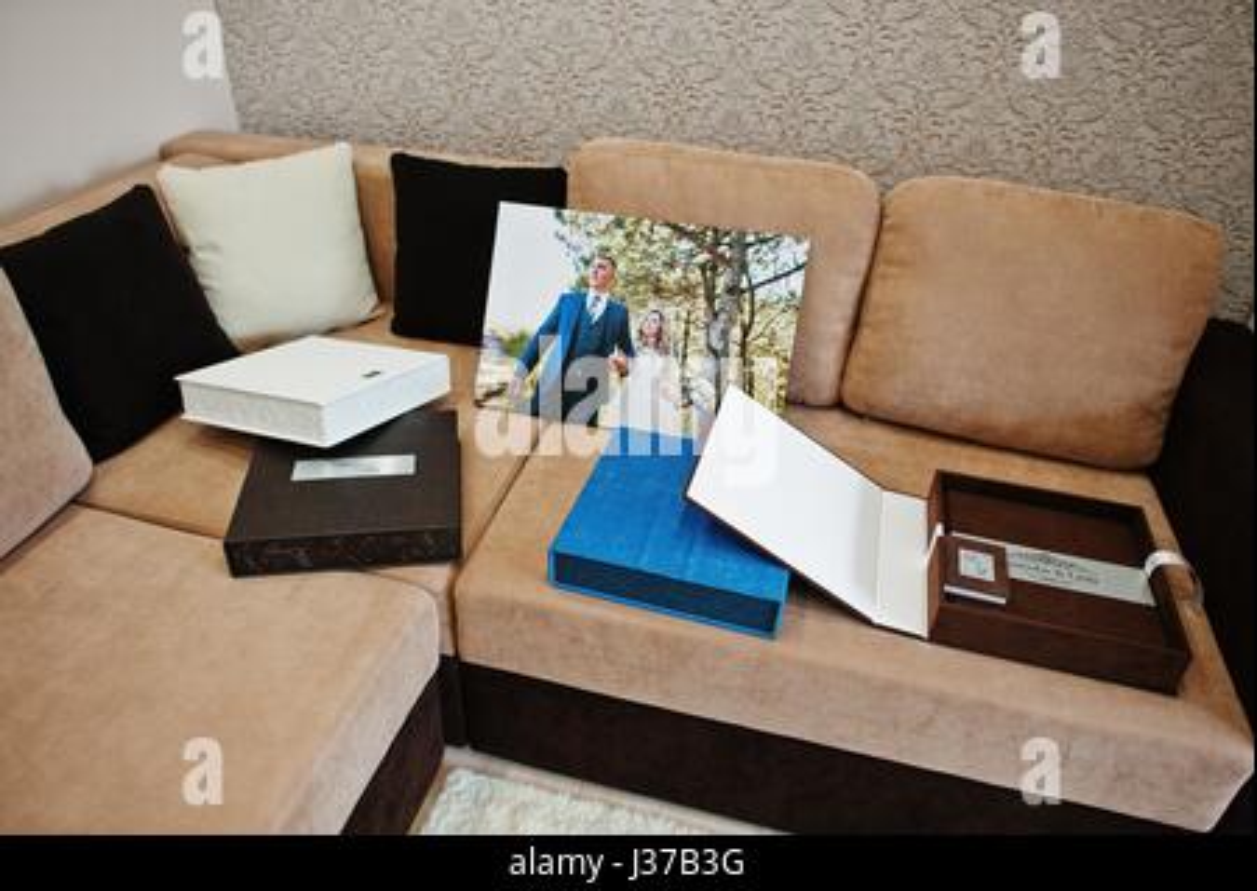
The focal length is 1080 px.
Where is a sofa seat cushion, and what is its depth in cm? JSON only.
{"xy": [219, 470], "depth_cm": 181.0}
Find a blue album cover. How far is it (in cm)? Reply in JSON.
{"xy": [663, 543], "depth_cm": 159.6}
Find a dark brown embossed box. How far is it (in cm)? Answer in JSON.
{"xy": [1051, 604], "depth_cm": 153.9}
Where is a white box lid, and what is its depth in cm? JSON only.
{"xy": [311, 370], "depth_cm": 186.0}
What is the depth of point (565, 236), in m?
1.971
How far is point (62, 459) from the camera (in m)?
1.671
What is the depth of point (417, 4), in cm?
223.0
